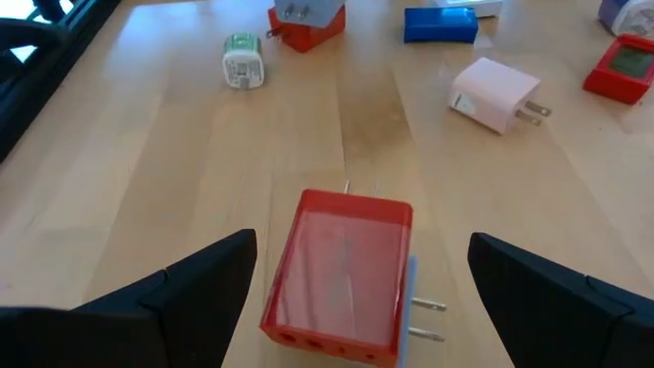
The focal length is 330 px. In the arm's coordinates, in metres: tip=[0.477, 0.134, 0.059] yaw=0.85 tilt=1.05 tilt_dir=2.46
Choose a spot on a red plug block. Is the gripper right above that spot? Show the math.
Red plug block: pixel (332, 313)
Spot straight below the gripper: (360, 256)
Offset right in the image: about -0.010 m
Offset up in the image: about -0.019 m
Image right, in the arm's axes = (cos(yaw), sin(yaw)) = (cos(0.85), sin(0.85)) = (0.660, 0.751)
Image up, in the arm's axes = (-sin(yaw), cos(yaw)) = (-0.751, 0.660)
Move = offset right * image right + offset up * image up = -0.010 * (0.660, 0.751) + (-0.019) * (-0.751, 0.660) = (0.008, -0.020) m
Goal = tip + move = (0.477, 0.134) + (0.008, -0.020) = (0.485, 0.114) m
Length of the move = sqrt(0.008^2 + (-0.020)^2) = 0.022 m
Lined up (within 0.02 m)? 0.022 >= 0.02, so no
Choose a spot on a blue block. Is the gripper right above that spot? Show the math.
Blue block: pixel (446, 25)
Spot straight below the gripper: (360, 256)
Offset right in the image: about 0.087 m
Offset up in the image: about 0.233 m
Image right, in the arm's axes = (cos(yaw), sin(yaw)) = (cos(0.85), sin(0.85)) = (0.660, 0.751)
Image up, in the arm's axes = (-sin(yaw), cos(yaw)) = (-0.751, 0.660)
Move = offset right * image right + offset up * image up = 0.087 * (0.660, 0.751) + 0.233 * (-0.751, 0.660) = (-0.118, 0.219) m
Goal = tip + move = (0.477, 0.134) + (-0.118, 0.219) = (0.359, 0.353) m
Length of the move = sqrt((-0.118)^2 + 0.219^2) = 0.249 m
Lined up (within 0.02 m)? 0.249 >= 0.02, so no
